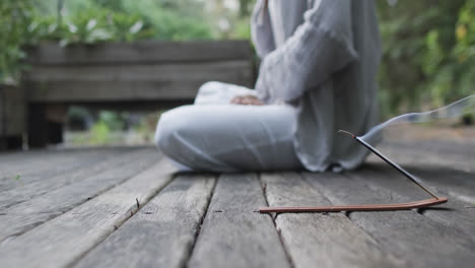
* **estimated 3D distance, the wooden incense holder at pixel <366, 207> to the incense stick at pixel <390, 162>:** 2.7 in
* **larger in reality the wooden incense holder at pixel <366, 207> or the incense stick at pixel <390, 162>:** the wooden incense holder
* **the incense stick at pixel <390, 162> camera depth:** 21.9 in
